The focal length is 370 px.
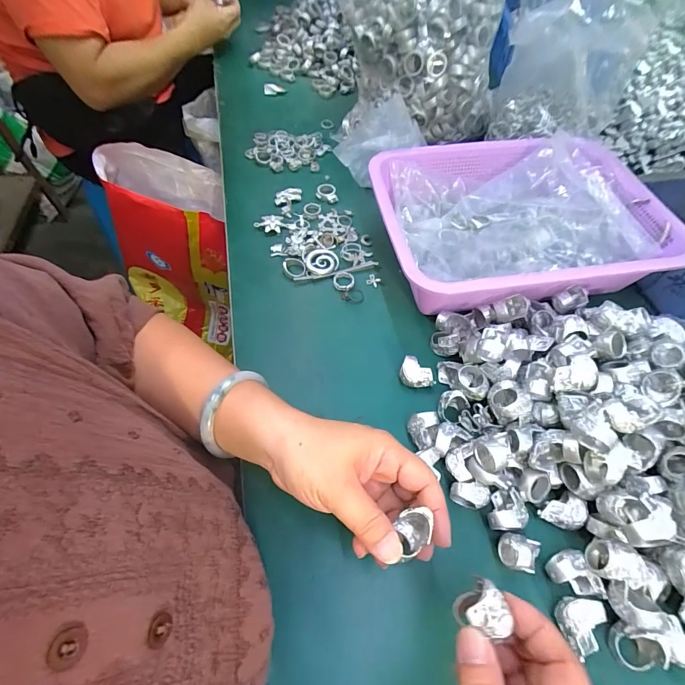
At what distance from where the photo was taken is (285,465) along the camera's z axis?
0.235m

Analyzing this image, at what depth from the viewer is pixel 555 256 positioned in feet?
1.313

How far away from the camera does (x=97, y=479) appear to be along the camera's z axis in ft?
0.566

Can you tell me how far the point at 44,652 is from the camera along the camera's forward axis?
0.456 ft

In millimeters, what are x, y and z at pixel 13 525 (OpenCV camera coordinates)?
(-129, 72, 144)

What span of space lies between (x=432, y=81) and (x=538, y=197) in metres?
0.204

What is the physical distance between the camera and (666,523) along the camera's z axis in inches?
9.55

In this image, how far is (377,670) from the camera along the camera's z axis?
25.7cm

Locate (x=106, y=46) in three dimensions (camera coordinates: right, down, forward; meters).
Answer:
(-0.388, -0.485, 0.604)

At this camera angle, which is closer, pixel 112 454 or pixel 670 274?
pixel 112 454

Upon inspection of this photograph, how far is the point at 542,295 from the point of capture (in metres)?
0.390

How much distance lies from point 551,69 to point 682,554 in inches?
22.15

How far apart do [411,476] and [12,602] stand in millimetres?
195

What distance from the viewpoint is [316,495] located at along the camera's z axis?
0.731ft

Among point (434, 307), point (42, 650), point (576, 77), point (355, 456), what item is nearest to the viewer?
point (42, 650)

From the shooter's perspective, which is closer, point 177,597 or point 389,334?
point 177,597

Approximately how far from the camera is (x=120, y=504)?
176 millimetres

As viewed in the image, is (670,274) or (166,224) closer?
(670,274)

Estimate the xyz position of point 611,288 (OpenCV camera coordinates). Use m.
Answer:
(0.299, -0.060, 0.409)

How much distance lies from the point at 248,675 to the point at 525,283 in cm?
35.1

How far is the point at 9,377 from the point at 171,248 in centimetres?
57.0

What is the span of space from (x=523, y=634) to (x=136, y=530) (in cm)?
20.2

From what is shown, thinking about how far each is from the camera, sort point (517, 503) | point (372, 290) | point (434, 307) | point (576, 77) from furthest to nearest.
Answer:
point (576, 77) → point (372, 290) → point (434, 307) → point (517, 503)
